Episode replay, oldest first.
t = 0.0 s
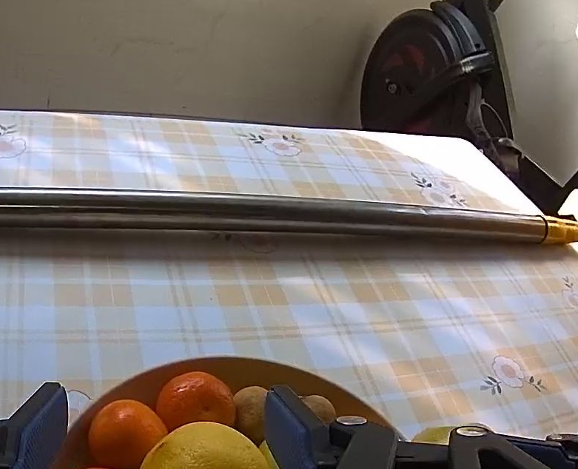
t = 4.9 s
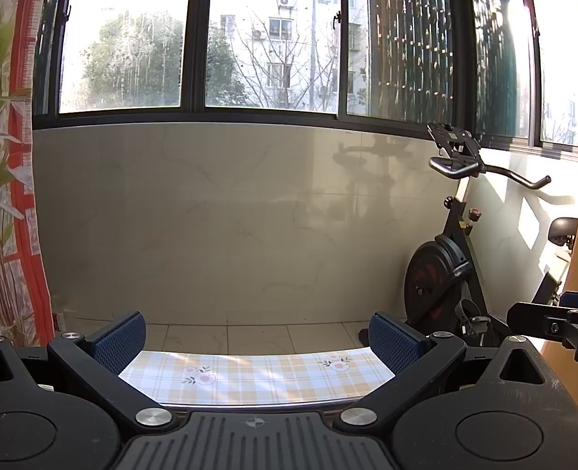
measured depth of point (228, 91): 1.58 m
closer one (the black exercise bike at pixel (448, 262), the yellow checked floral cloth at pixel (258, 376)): The yellow checked floral cloth
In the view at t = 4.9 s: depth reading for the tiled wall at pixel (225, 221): 1.57 m
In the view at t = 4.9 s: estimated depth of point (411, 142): 1.64 m
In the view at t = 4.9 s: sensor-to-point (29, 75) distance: 0.74 m
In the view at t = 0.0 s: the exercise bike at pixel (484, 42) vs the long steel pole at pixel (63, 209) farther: The exercise bike
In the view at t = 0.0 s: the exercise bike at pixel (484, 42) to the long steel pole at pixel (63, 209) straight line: 1.13 m
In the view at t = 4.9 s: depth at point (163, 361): 0.63 m
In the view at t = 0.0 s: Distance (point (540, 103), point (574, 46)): 0.18 m
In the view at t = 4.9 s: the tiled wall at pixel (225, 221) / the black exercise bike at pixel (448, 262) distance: 1.01 m
